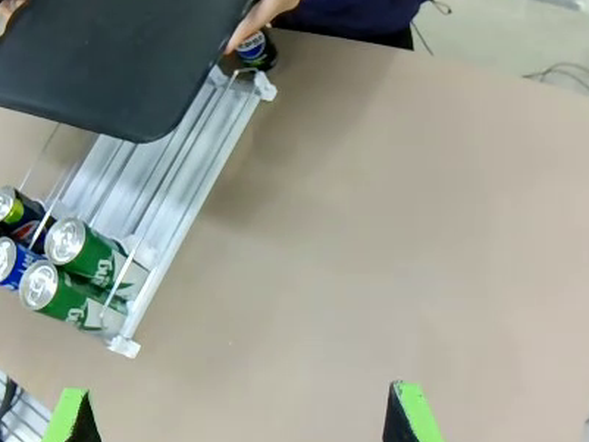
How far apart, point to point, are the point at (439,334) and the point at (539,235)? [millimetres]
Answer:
146 mm
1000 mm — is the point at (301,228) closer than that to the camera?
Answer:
yes
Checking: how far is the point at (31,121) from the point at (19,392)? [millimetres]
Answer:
About 455 mm.
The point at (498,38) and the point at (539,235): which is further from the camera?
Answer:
The more distant is the point at (498,38).
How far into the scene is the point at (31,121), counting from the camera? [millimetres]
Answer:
I'd estimate 802 mm.
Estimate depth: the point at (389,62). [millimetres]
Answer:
Its depth is about 640 mm.
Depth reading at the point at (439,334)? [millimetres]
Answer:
It's about 501 mm away.
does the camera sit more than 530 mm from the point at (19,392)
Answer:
yes
